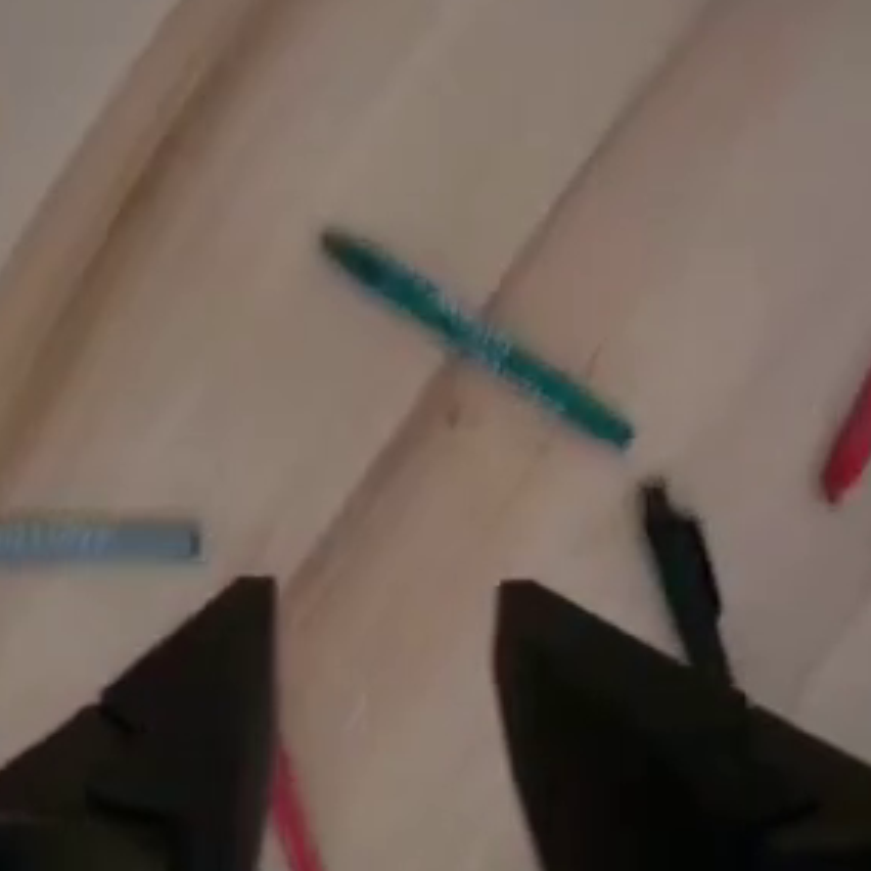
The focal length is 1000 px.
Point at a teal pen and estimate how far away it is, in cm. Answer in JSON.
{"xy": [354, 253], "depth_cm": 21.9}
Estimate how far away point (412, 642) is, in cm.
24.6
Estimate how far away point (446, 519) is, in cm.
24.0
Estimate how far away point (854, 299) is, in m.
0.248
